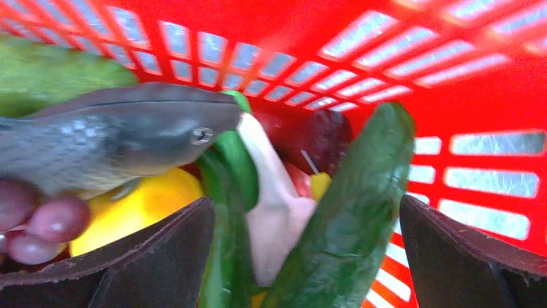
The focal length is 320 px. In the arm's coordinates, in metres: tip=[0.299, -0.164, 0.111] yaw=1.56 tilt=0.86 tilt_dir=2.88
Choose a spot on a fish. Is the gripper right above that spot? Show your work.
Fish: pixel (82, 148)
Where the gripper would land: (281, 188)
Offset right in the picture ~ -0.093 m
Offset up in the picture ~ 0.026 m
Picture right, in the arm's axes = (cos(yaw), sin(yaw)) = (cos(1.56), sin(1.56)) = (0.011, 1.000)
Picture up, in the arm's axes = (-sin(yaw), cos(yaw)) = (-1.000, 0.011)
Move = offset right * picture right + offset up * picture up = -0.093 * (0.011, 1.000) + 0.026 * (-1.000, 0.011) = (-0.027, -0.093) m
Target = tip + move = (0.299, -0.164) + (-0.027, -0.093) = (0.272, -0.257) m
Distance to move = sqrt((-0.027)**2 + (-0.093)**2) = 0.097 m
Lined up (within 0.02 m)? 0.097 >= 0.02, so no
